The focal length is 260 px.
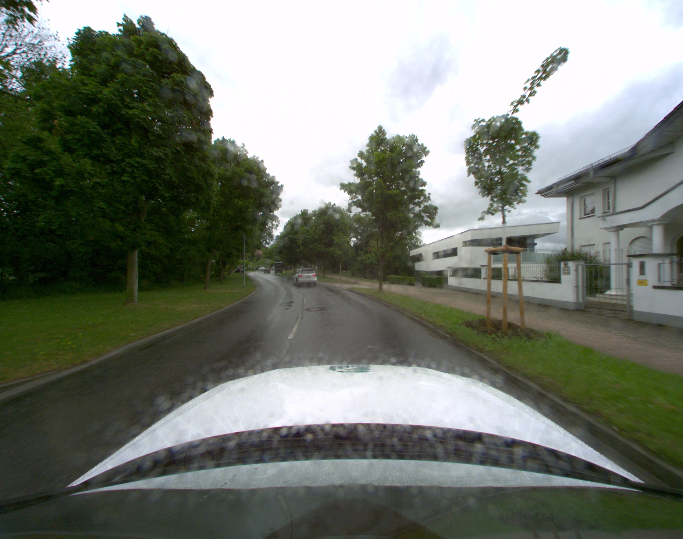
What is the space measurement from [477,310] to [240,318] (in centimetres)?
828

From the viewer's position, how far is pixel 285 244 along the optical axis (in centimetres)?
4660

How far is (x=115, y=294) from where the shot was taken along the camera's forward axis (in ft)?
41.3

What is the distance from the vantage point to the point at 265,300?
13.3m

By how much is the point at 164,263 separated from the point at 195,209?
505 inches

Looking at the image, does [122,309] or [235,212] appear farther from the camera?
[235,212]

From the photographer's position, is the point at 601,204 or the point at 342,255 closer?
the point at 601,204

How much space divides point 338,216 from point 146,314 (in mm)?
28793

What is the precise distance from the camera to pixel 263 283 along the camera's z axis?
2829cm

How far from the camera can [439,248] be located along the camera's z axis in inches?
1507

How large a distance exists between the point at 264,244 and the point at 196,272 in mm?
11837

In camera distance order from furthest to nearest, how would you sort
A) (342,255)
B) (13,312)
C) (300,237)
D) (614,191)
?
(300,237) → (342,255) → (614,191) → (13,312)

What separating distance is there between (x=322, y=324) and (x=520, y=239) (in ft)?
108

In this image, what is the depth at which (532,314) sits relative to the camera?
8.21 m

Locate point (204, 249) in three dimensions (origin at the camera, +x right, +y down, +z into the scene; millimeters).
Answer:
(-9504, -1244, 17093)

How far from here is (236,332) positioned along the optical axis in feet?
21.5

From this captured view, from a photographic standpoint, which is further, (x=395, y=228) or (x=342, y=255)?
(x=342, y=255)

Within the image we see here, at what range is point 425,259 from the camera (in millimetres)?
45662

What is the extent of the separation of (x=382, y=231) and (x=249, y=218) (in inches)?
379

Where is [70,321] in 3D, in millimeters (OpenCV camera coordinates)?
(-7062, 1361, 6547)

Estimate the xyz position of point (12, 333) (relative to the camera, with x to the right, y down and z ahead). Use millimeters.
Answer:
(-7165, 1396, 5481)

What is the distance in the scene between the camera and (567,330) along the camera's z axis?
5.90 meters

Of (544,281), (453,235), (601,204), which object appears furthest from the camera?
(453,235)
